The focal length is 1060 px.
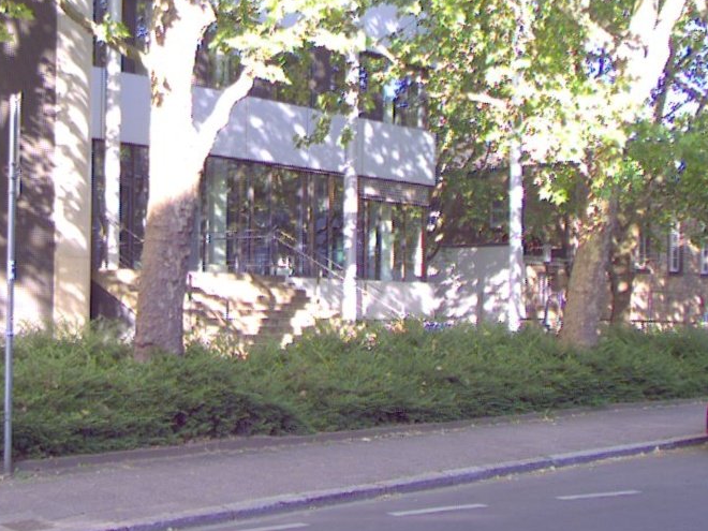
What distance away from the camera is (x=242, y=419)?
38.1ft

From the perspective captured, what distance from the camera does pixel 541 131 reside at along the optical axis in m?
16.0

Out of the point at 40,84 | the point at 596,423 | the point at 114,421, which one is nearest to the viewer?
the point at 114,421

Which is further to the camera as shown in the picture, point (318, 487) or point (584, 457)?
point (584, 457)

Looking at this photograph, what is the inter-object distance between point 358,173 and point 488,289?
13539mm

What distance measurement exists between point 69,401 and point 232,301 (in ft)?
37.9

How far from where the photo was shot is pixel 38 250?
60.6 feet

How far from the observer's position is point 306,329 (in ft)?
49.1

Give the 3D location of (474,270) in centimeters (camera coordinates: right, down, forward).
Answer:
(477, 23, 4574)

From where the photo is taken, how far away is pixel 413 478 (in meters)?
10.2

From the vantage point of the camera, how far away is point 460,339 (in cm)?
1613

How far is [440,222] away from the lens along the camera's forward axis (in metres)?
45.7

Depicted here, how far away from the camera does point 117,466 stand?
9.54 m

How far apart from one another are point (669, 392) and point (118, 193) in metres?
10.7

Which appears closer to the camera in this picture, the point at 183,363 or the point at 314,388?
the point at 183,363

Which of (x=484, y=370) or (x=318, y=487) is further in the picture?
(x=484, y=370)

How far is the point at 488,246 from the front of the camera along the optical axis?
1783 inches

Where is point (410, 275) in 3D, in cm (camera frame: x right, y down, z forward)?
(169, 31, 3513)

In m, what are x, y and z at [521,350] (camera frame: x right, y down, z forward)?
(2.45, 1.24, 16.81)

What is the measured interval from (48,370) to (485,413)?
661cm

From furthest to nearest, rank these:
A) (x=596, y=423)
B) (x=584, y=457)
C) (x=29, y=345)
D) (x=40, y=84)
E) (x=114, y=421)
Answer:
(x=40, y=84) → (x=596, y=423) → (x=584, y=457) → (x=29, y=345) → (x=114, y=421)

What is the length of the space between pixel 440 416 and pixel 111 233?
9.47m

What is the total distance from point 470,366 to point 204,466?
19.7 ft
